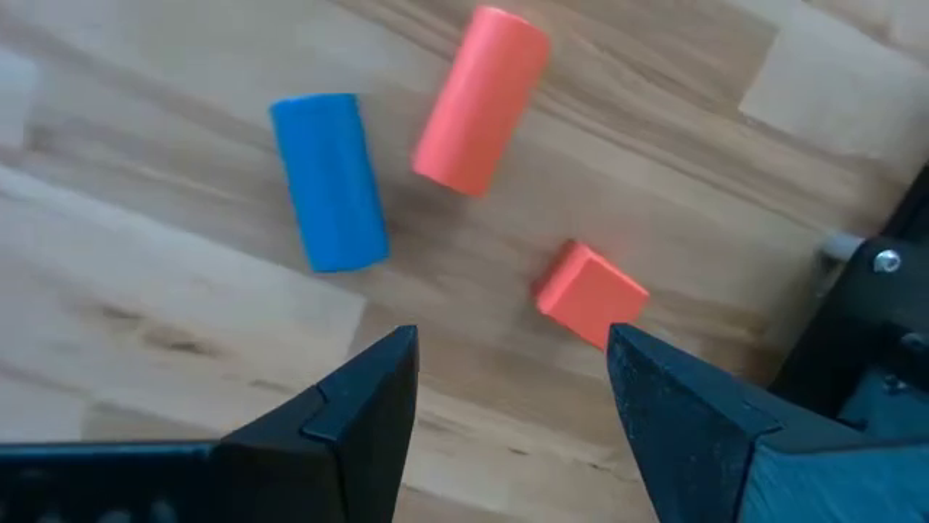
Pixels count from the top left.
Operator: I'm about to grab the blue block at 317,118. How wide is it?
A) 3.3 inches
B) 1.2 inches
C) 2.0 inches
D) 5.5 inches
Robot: B
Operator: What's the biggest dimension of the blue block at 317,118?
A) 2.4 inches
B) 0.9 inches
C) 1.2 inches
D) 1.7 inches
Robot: A
